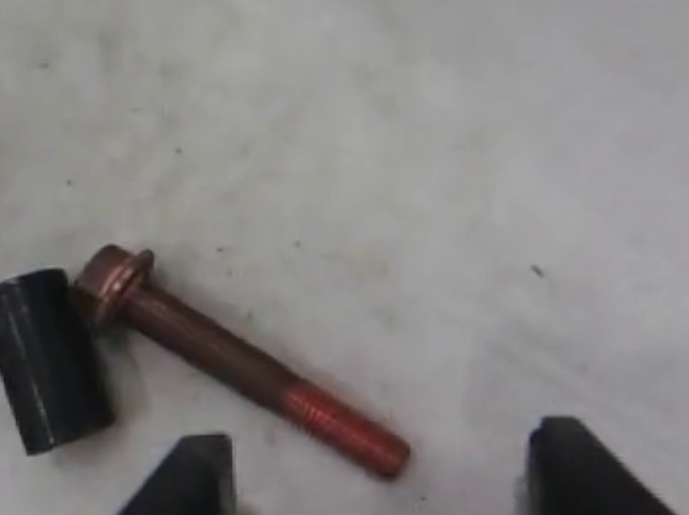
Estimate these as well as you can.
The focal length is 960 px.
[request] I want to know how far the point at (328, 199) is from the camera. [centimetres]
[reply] The distance between the lens and the point at (328, 199) is 20.9 centimetres.
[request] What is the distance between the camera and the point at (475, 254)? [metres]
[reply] The camera is separated from the point at (475, 254) by 0.205 metres.
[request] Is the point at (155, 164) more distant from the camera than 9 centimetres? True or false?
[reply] True.
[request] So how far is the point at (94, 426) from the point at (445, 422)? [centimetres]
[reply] The direct distance between the point at (94, 426) and the point at (445, 422) works out to 7.2 centimetres.
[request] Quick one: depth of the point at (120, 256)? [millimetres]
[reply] Along the camera's viewing axis, the point at (120, 256) is 198 millimetres out.
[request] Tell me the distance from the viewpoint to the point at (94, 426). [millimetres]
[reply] Along the camera's viewing axis, the point at (94, 426) is 199 millimetres out.
